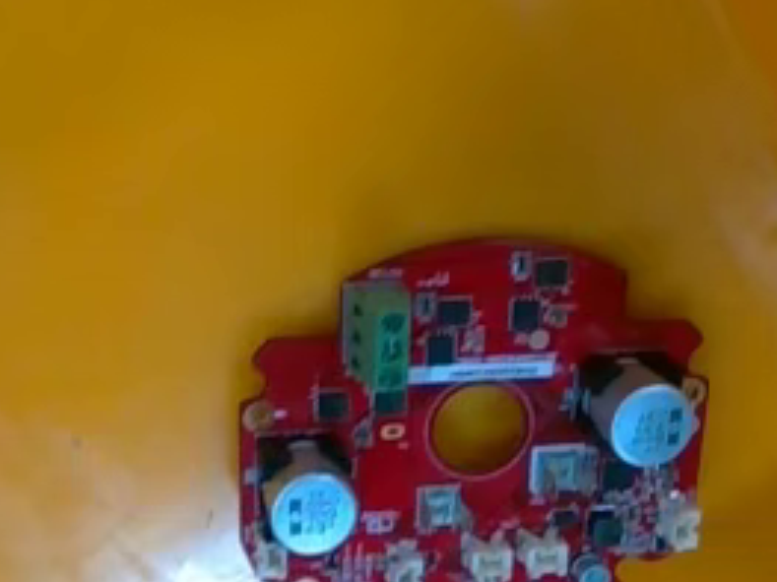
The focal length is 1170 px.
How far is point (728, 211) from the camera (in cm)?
21.6
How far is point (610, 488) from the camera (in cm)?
22.6
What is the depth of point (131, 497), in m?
0.229
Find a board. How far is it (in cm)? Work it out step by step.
Location: (477, 485)
Opposite edges: (240, 453), (698, 453)
Size in the image = 698 - 240 = 458 px
Physical size ≈ 9.0 cm
Depth = focal length × physical size / size in the image = 1170 × 9.0 / 458 = 23.0 cm
